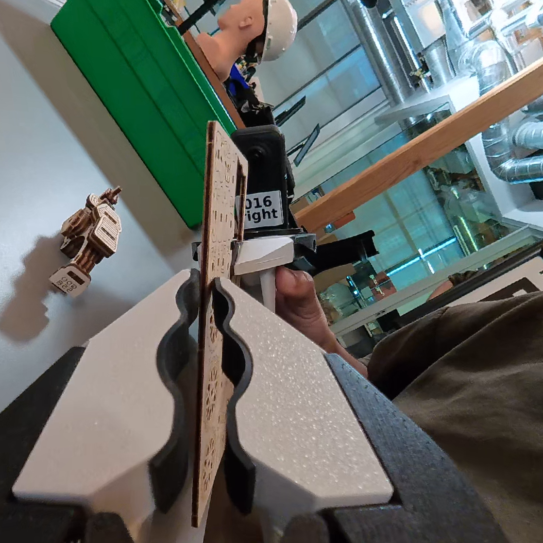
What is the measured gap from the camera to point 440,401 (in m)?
0.332

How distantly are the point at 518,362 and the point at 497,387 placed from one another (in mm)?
37

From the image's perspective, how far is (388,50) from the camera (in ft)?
17.513

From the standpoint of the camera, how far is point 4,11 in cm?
34.0

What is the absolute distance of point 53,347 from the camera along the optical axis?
175 mm

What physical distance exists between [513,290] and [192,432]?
0.753 meters

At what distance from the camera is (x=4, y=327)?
155 millimetres

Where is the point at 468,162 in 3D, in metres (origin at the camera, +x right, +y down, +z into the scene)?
(2.060, -1.103, 4.820)

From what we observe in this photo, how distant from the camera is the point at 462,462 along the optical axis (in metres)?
0.271

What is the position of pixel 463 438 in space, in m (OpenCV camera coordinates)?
(0.129, 0.120, 0.283)

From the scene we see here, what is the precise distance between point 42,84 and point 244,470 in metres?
0.375

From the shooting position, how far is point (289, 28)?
1.680 m

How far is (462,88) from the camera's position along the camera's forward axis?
13.548 feet

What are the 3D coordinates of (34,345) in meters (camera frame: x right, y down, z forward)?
(-0.111, 0.035, 0.164)

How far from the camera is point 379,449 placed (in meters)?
0.072
